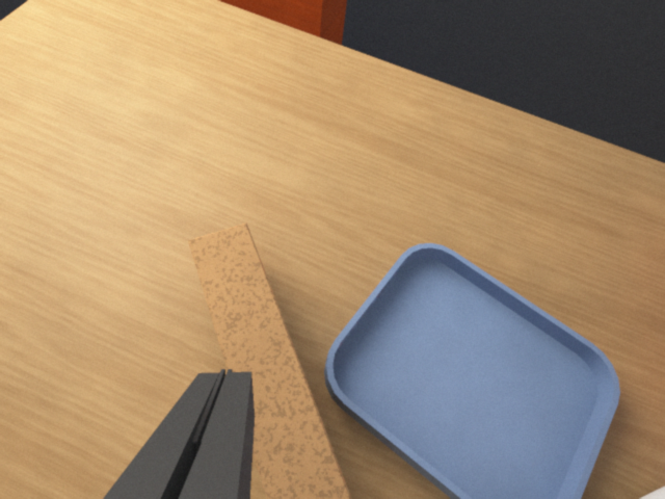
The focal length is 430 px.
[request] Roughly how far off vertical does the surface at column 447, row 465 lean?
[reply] 90 degrees
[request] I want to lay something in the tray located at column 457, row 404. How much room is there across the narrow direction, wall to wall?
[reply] 0.10m
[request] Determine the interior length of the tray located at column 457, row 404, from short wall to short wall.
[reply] 0.12m
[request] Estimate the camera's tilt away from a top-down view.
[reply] 28 degrees
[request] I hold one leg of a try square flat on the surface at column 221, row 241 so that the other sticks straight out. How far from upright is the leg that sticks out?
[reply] 0 degrees
